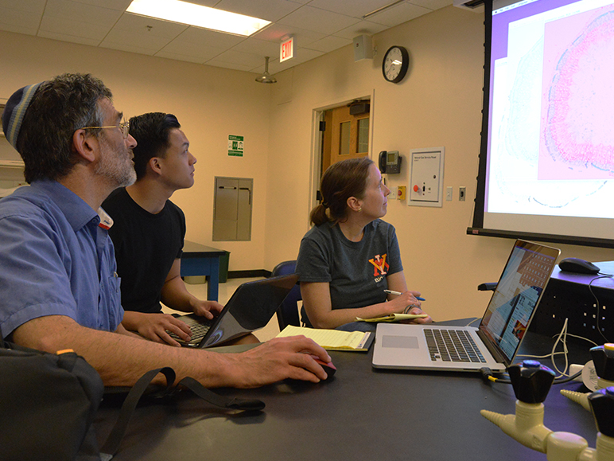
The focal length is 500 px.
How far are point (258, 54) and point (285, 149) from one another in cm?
117

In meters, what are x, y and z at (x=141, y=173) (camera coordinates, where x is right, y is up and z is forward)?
(-0.65, 0.23, 2.02)

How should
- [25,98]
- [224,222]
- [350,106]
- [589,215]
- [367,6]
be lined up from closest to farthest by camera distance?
[25,98], [589,215], [367,6], [350,106], [224,222]

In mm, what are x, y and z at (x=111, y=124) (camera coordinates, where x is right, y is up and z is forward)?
(-500, 272, 1308)

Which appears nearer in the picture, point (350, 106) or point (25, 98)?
point (25, 98)

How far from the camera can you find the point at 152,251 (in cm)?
197

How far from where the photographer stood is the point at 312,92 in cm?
560

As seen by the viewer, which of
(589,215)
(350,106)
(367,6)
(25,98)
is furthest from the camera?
(350,106)

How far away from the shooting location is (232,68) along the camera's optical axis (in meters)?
6.27

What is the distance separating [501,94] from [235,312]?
2762 millimetres

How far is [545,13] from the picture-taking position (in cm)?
295

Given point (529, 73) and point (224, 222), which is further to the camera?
point (224, 222)

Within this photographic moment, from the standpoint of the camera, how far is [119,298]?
1446 mm

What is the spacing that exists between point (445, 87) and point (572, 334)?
2.83 meters

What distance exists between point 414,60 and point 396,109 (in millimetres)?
433

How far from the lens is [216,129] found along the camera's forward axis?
6279mm

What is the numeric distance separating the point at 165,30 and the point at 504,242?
3.73 m

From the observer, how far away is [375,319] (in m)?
1.54

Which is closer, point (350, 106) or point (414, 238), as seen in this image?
point (414, 238)

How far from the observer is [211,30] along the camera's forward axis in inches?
190

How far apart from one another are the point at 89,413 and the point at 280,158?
583 centimetres

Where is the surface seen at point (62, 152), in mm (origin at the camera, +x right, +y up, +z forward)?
(-565, 181, 1187)

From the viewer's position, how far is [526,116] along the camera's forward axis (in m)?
3.07
